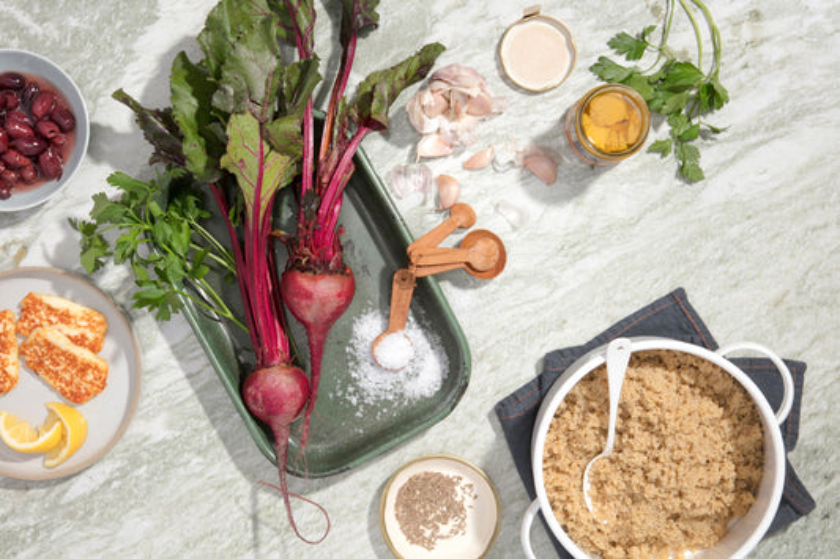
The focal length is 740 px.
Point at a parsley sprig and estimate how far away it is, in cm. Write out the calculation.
Location: (158, 243)
Edge pixels: (100, 192), (245, 326)
Span in pixels = √((245 − 100)² + (326 − 192)²) = 197 px
True span ≈ 16.5 cm
Distance from the camera = focal length × true span ÷ span in pixels = 740 × 16.5 ÷ 197 = 62.0 cm
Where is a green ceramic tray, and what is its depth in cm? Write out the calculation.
Location: (374, 292)
Edge pixels: (320, 474), (367, 159)
Span in pixels = √((367 − 320)² + (474 − 159)²) = 318 px
True span ≈ 28.8 cm
Distance from the camera = focal length × true span ÷ span in pixels = 740 × 28.8 ÷ 318 = 67.0 cm
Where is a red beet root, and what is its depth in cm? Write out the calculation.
Location: (315, 317)
Edge pixels: (303, 446), (319, 274)
Span in pixels = √((319 − 303)² + (446 − 274)²) = 173 px
True span ≈ 14.5 cm
Distance from the camera = focal length × true span ÷ span in pixels = 740 × 14.5 ÷ 173 = 62.0 cm
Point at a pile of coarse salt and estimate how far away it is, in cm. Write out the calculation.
Location: (391, 380)
Edge pixels: (349, 362), (448, 367)
Span in pixels = √((448 − 349)² + (367 − 362)²) = 99 px
True span ≈ 9.0 cm
Distance from the camera = focal length × true span ÷ span in pixels = 740 × 9.0 ÷ 99 = 67.3 cm
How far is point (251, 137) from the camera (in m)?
0.574
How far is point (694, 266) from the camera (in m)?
0.692
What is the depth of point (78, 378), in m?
0.653
